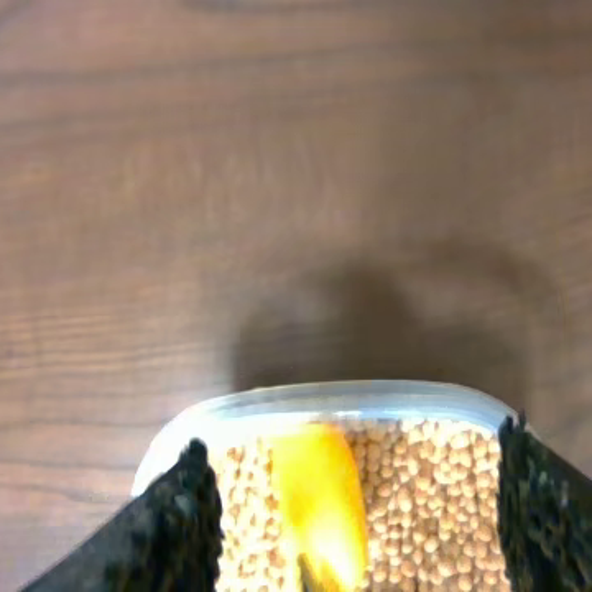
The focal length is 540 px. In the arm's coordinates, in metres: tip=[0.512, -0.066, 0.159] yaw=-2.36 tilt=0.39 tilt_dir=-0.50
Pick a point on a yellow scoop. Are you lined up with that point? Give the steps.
Yellow scoop: at (314, 466)
Spot straight below the gripper: (380, 345)
Gap right in the image ~ -0.022 m
Gap up in the image ~ -0.038 m
Image right, in the arm's axes = (cos(yaw), sin(yaw)) = (cos(-2.36), sin(-2.36)) = (-0.710, -0.704)
Image up, in the arm's axes = (-sin(yaw), cos(yaw)) = (0.704, -0.710)
Move = gap right * image right + gap up * image up = -0.022 * (-0.710, -0.704) + (-0.038) * (0.704, -0.710) = (-0.011, 0.042) m
New position = tip + move = (0.512, -0.066) + (-0.011, 0.042) = (0.501, -0.024) m
Distance to move = sqrt((-0.011)**2 + 0.042**2) = 0.043 m
Lined up (within 0.02 m)? 0.043 >= 0.02, so no
